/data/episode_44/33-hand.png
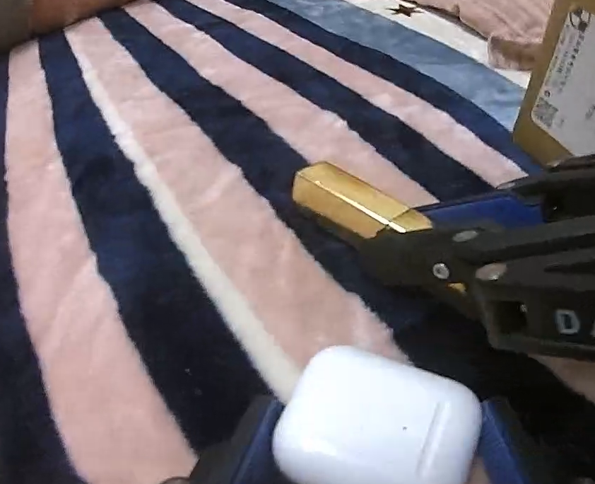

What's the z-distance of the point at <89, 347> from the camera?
approximately 130 mm
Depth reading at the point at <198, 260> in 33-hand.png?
approximately 157 mm
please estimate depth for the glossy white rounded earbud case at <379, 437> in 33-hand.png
approximately 98 mm
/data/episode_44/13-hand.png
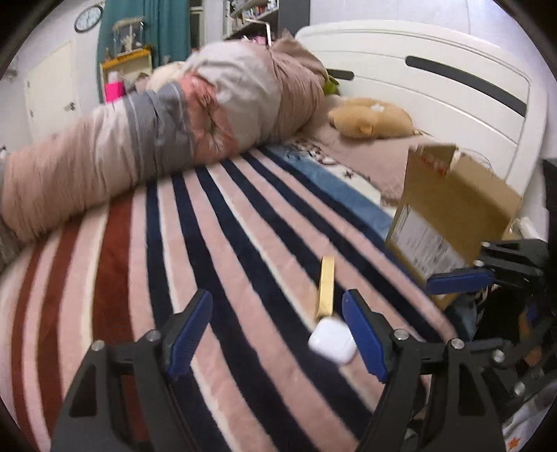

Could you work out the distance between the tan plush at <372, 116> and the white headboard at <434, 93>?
approximately 391 mm
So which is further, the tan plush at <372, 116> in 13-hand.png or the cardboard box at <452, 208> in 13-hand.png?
the tan plush
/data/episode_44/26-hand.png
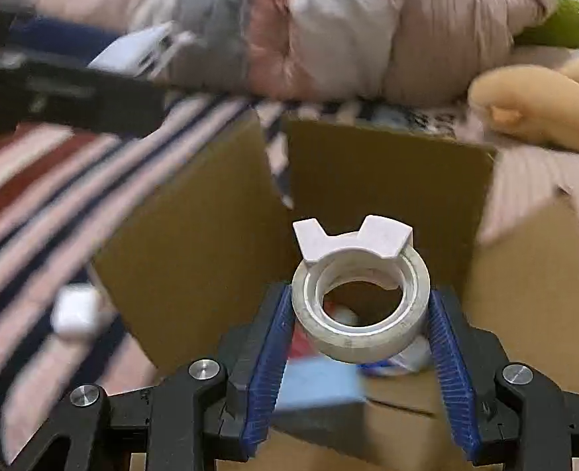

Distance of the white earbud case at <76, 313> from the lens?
approximately 317 mm
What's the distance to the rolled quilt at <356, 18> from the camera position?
approximately 539 mm
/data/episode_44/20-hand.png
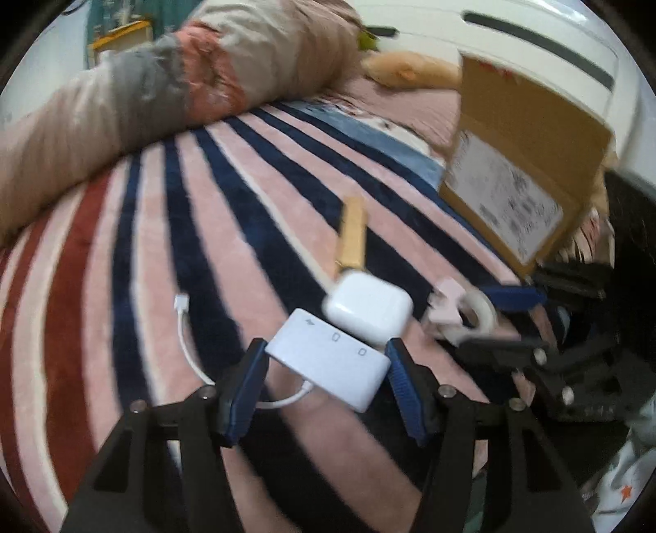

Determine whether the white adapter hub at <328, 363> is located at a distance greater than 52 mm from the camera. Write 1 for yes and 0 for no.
1
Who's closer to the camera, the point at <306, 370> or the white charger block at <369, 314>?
the point at <306, 370>
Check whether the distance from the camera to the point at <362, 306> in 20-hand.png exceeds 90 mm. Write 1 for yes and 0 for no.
1
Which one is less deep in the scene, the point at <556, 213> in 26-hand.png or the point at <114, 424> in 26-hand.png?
the point at <114, 424> in 26-hand.png
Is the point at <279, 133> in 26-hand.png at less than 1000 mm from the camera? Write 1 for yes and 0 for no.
1
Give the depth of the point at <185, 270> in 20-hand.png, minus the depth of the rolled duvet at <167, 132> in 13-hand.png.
-226 mm
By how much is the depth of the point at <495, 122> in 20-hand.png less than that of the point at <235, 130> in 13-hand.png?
347 mm
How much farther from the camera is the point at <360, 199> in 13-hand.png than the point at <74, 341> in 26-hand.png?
106 mm
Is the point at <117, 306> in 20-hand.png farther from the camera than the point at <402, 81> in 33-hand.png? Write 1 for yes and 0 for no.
0
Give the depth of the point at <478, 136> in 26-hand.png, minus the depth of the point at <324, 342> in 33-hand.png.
379 mm
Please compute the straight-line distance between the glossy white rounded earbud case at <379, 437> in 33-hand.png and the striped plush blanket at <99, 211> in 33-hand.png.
approximately 146 mm
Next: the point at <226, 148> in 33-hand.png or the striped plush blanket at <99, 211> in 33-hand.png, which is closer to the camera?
the striped plush blanket at <99, 211> in 33-hand.png
